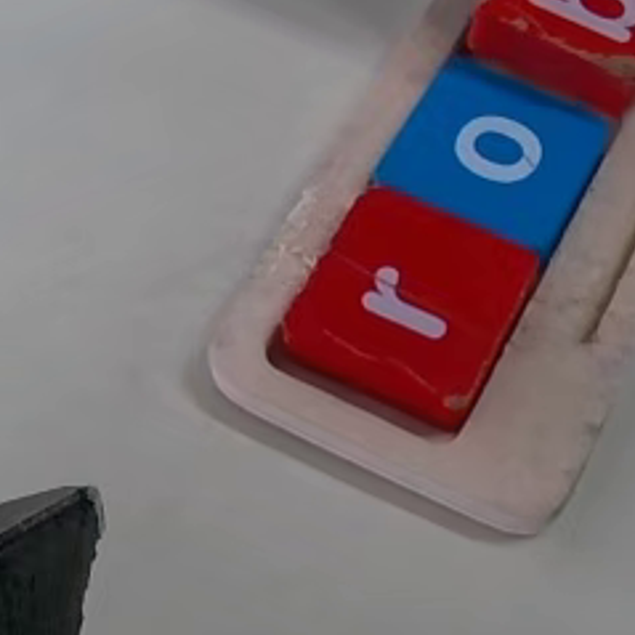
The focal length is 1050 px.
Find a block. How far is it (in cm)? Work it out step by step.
Pixel: (490, 152)
Edges: (413, 115), (582, 192)
Size in the image = √((582 - 413)² + (192 - 115)²) = 186 px
Physical size ≈ 3.1 cm
Depth = focal length · physical size / size in the image = 1050 · 3.1 / 186 = 17.5 cm
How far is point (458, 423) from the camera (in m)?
0.158
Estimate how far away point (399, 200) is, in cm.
16.8
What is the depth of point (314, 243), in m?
0.172
